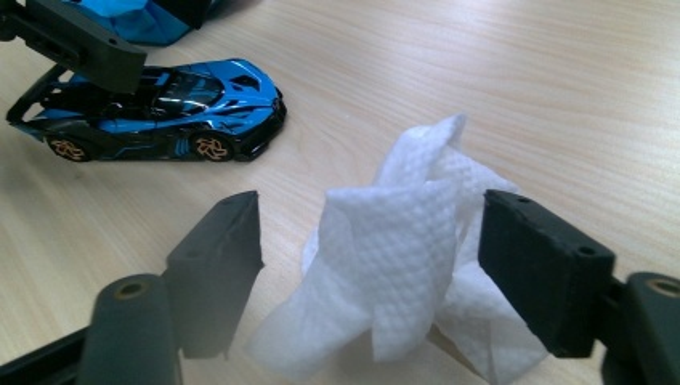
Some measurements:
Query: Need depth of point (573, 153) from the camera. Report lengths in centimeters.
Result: 17.6 cm
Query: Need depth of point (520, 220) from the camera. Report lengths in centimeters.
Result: 7.8 cm
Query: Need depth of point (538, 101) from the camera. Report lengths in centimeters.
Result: 20.2 cm
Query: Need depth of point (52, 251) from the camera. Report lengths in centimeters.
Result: 17.1 cm
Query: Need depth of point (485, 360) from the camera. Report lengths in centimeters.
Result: 12.0 cm
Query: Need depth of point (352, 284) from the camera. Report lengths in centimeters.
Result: 10.2 cm
